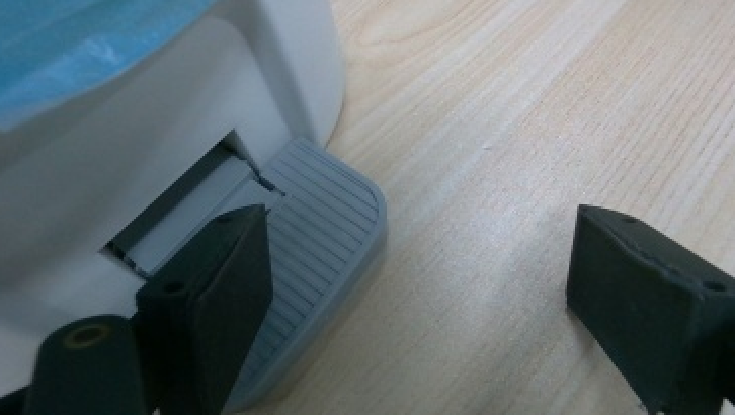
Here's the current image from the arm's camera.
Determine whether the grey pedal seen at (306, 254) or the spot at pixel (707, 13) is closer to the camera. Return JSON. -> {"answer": "grey pedal seen at (306, 254)"}
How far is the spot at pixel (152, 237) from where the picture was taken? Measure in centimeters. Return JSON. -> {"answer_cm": 10.5}
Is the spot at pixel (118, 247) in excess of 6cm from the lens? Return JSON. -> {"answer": true}
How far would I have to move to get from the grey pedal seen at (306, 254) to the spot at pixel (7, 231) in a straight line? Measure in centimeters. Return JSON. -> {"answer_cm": 6.2}
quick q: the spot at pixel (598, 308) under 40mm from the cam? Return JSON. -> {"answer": false}
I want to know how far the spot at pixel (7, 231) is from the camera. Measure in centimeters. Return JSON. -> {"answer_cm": 7.9}
